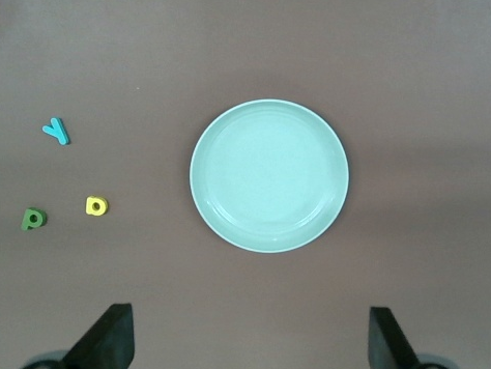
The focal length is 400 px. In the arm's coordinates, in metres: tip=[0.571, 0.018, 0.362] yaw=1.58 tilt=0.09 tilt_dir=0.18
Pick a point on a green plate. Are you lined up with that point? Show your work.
Green plate: at (268, 162)
Spot straight below the gripper: (265, 158)
Offset right in the picture ≈ 0.004 m
Offset up in the picture ≈ -0.005 m
Picture right, in the arm's axes = (cos(yaw), sin(yaw)) = (cos(1.58), sin(1.58)) = (-0.009, 1.000)
Picture up, in the arm's axes = (-sin(yaw), cos(yaw)) = (-1.000, -0.009)
Move = offset right × picture right + offset up × picture up = 0.004 × (-0.009, 1.000) + (-0.005) × (-1.000, -0.009) = (0.005, 0.004) m
New position = tip + move = (0.571, 0.018) + (0.005, 0.004) = (0.576, 0.022) m
Length of the move = √(0.005² + 0.004²) = 0.006 m
Lined up (within 0.02 m)? 0.006 < 0.02, so yes
